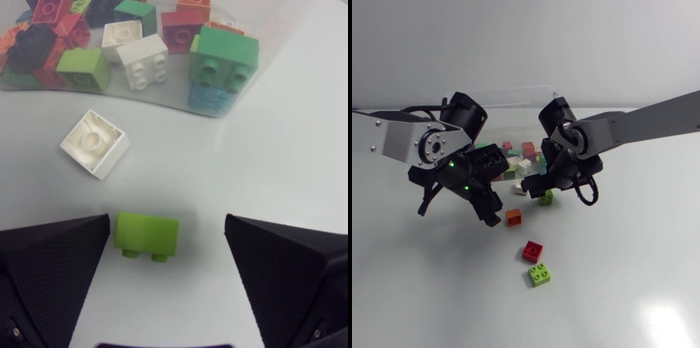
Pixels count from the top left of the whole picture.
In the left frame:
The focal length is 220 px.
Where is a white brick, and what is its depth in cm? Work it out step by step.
Pixel: (94, 144)
Edges: (80, 163), (112, 123)
Apparent span = sqrt((112 - 80)^2 + (163 - 123)^2) = 51 px
True span: about 3.2 cm
Depth = focal length * true span / apparent span = 220 * 3.2 / 51 = 13.8 cm
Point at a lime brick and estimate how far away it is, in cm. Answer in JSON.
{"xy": [147, 235], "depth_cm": 10.5}
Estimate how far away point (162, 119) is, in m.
0.16
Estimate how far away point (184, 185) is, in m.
0.14
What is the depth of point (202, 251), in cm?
13.2
